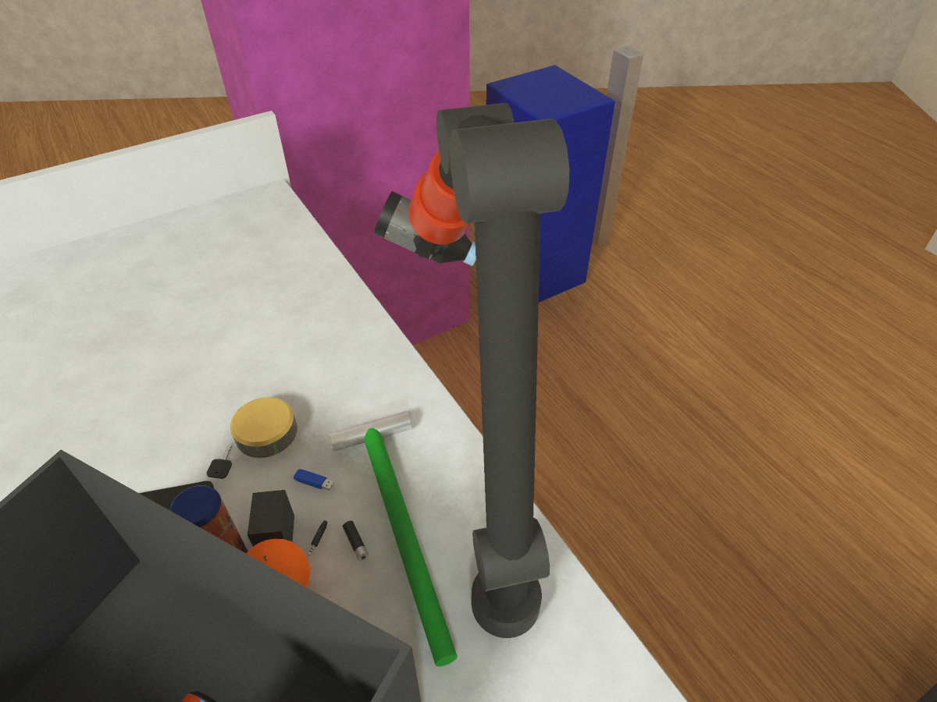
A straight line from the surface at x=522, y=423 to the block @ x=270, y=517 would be thirty-eight centimetres long.
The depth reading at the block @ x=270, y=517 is seventy-seven centimetres.
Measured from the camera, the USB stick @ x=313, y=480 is eighty-seven centimetres away.
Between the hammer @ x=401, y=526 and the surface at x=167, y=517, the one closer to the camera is the surface at x=167, y=517.
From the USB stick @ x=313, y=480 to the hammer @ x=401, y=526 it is fourteen centimetres.
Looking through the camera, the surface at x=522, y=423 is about fifty-four centimetres away.
